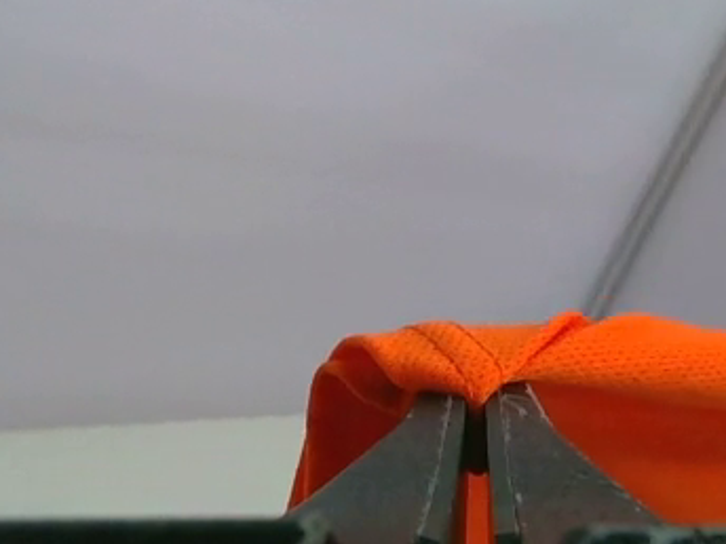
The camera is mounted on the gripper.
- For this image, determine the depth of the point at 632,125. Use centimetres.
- 101.2 cm
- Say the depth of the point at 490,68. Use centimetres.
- 87.7 cm
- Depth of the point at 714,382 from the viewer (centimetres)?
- 15.6 cm
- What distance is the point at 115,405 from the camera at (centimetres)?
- 95.5 cm
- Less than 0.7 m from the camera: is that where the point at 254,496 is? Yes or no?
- No
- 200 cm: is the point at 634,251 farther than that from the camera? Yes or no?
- No
